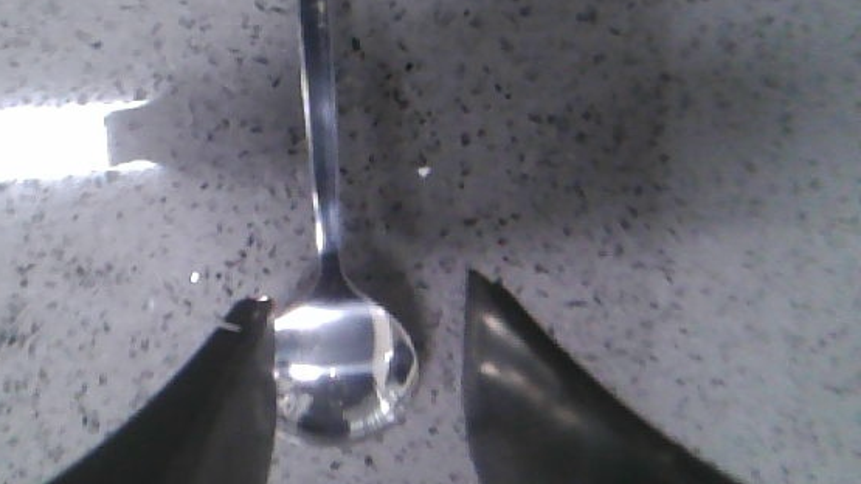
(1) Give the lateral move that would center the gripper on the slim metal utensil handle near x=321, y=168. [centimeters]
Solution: I'd say 1.2 cm left.
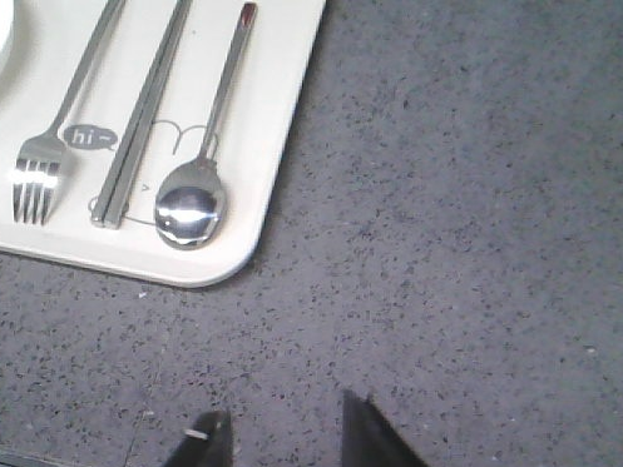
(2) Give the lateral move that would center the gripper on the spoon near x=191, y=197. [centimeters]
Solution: I'd say 5.2 cm left.
